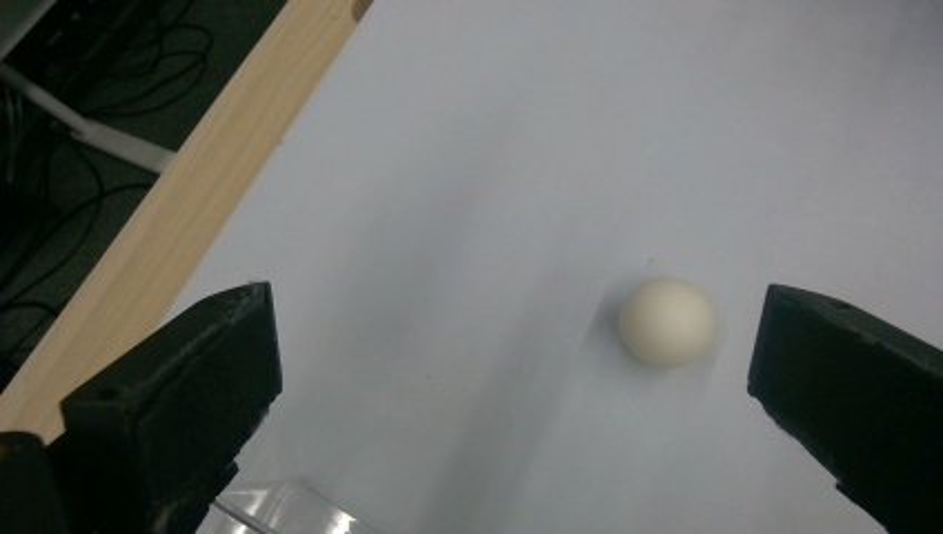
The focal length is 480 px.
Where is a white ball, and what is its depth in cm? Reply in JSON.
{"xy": [666, 314], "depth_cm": 20.1}
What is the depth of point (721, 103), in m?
0.276
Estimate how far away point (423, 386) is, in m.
0.250
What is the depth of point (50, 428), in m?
0.301
